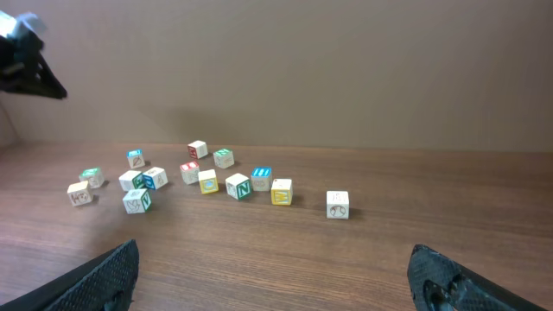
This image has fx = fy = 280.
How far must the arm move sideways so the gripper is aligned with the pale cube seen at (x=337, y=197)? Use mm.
right: 88 mm
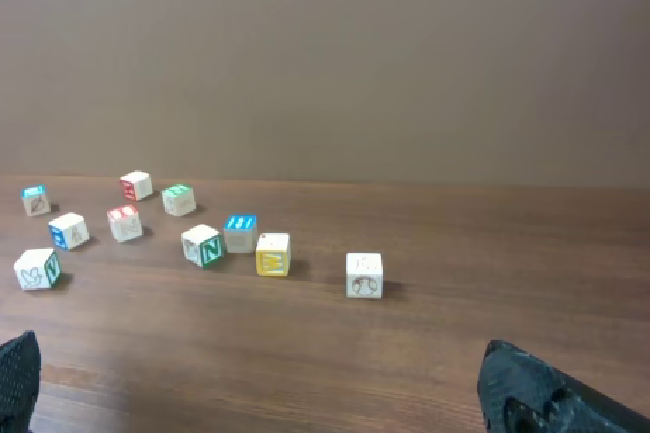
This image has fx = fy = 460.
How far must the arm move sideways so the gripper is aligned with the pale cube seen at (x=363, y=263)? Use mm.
right: 88 mm
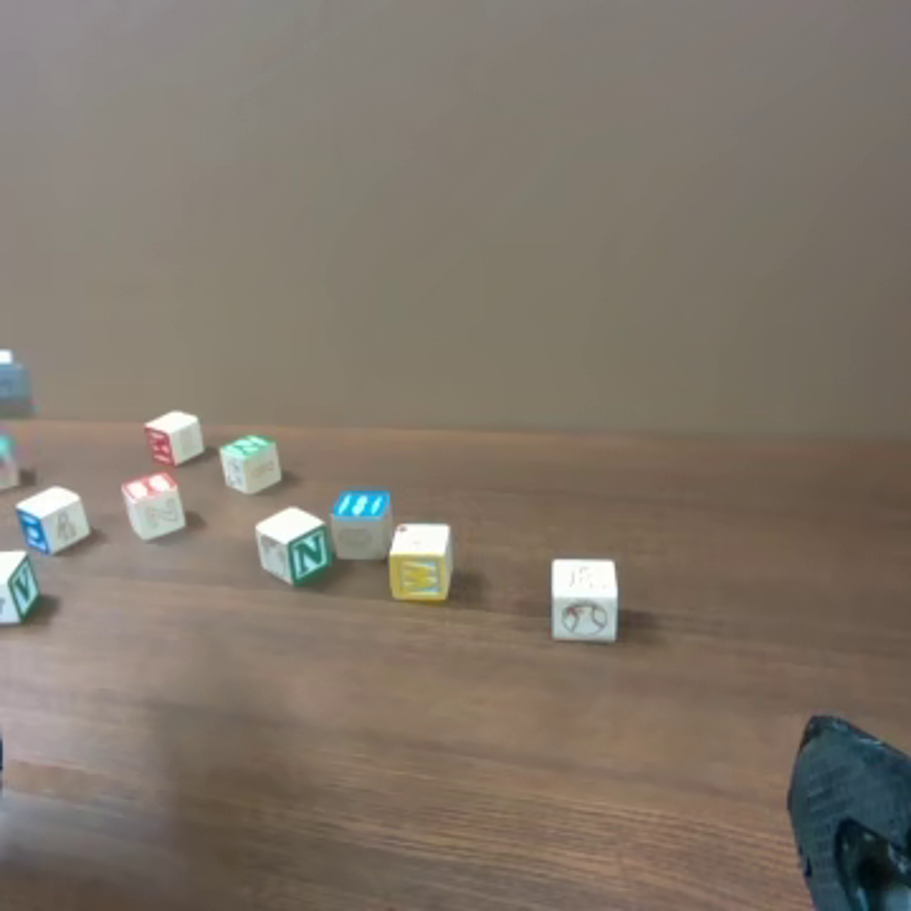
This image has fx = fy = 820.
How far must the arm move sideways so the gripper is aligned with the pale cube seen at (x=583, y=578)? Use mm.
right: 88 mm
